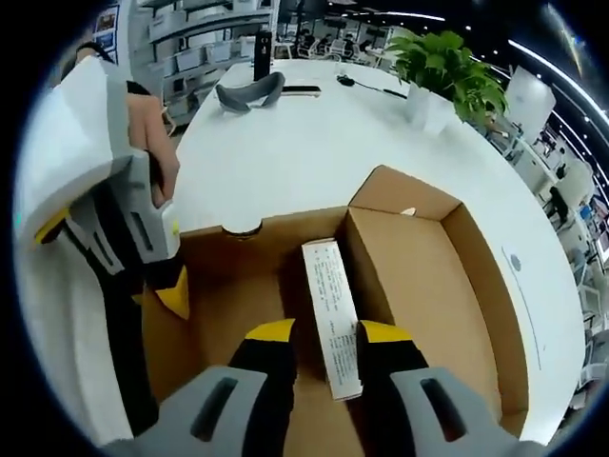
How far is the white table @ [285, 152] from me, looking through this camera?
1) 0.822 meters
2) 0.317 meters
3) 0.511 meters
2) 0.317 meters
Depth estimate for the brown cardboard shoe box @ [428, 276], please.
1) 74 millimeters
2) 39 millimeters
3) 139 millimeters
3) 139 millimeters
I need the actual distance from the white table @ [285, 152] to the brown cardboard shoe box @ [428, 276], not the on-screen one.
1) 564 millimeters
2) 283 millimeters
2) 283 millimeters
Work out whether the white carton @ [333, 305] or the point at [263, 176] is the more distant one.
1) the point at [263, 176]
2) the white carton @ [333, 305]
1) the point at [263, 176]
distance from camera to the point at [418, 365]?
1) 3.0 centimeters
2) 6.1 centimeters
2) 6.1 centimeters
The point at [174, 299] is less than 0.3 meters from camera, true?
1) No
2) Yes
2) Yes
